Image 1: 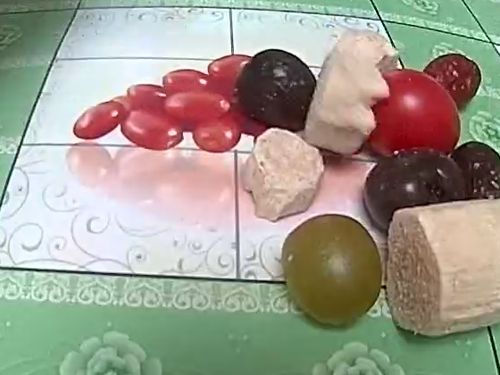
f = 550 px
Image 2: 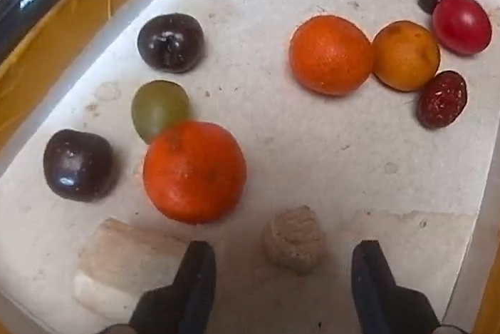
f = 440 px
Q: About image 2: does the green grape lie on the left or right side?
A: Left.
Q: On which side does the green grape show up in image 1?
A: Right.
